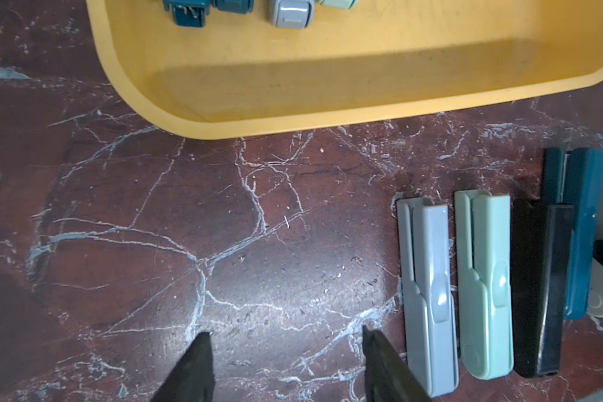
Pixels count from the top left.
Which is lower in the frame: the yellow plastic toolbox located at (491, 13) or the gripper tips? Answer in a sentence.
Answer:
In the frame, the gripper tips appear lower than the yellow plastic toolbox located at (491, 13).
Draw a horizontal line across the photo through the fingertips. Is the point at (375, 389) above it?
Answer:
No.
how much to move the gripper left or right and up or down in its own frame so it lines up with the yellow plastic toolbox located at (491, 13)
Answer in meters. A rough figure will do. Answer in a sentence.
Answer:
To center the yellow plastic toolbox located at (491, 13) on the tool axis, the gripper moves 0.18 meters to the right and 0.07 meters up.
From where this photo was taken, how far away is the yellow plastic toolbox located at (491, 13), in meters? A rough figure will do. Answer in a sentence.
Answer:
Measured from the camera, the yellow plastic toolbox is 0.29 meters away.
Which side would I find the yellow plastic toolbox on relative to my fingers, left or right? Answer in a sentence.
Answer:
The yellow plastic toolbox is positioned to the gripper's right.
